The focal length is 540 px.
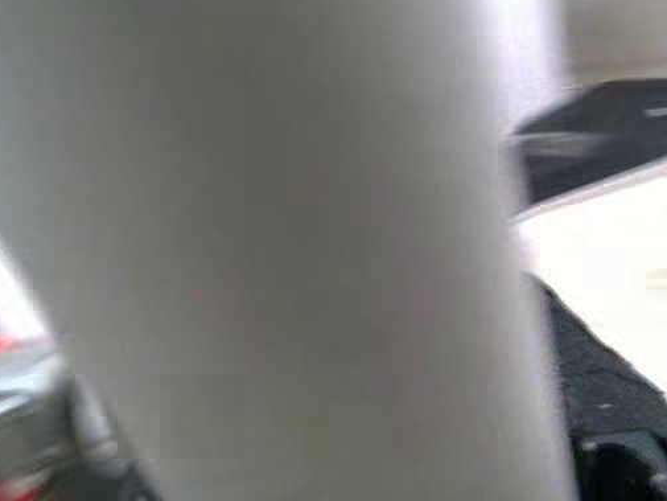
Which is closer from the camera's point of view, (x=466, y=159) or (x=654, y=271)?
(x=466, y=159)

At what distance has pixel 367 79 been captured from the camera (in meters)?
0.046

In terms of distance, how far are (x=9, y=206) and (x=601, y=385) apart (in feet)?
0.221

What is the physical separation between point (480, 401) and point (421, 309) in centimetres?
1.4

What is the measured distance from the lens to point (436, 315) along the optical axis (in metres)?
0.054

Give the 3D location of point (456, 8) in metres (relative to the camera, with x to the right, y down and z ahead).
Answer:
(0.011, -0.022, 0.048)

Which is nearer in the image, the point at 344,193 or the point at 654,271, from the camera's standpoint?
the point at 344,193

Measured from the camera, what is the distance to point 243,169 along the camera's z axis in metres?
0.046

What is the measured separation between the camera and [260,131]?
46mm

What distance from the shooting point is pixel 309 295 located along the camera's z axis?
5.1 cm

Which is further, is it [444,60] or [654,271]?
[654,271]

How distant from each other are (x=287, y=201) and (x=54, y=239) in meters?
0.022

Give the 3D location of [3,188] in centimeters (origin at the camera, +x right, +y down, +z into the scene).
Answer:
(-3.0, -0.6, 4.9)

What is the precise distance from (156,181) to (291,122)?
1.3 centimetres

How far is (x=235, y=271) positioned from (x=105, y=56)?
21 mm

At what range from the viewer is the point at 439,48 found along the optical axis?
0.048 meters

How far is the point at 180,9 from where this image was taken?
0.139 feet

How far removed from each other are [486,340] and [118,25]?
0.150ft

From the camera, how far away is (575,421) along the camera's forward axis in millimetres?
63

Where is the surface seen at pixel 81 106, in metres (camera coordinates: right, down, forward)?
(-0.021, -0.012, 0.044)

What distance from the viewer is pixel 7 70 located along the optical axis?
1.73 inches
